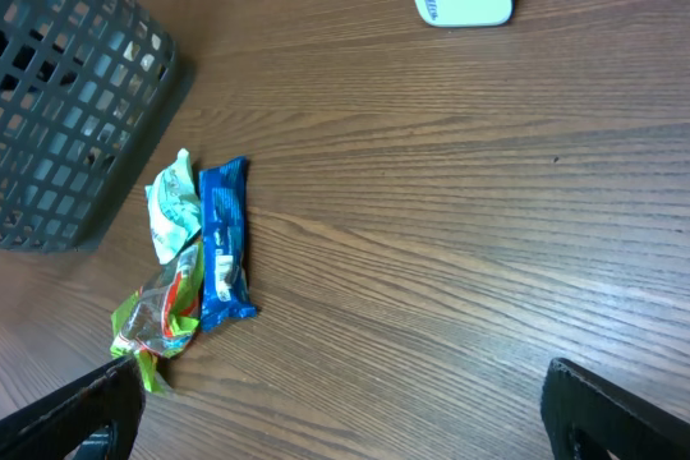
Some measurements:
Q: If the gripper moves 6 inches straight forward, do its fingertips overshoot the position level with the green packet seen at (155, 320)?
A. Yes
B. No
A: B
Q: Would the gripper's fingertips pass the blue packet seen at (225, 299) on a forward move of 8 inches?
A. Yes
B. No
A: B
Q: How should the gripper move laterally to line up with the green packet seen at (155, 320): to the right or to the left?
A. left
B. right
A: A
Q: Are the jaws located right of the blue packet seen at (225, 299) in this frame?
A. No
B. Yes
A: B
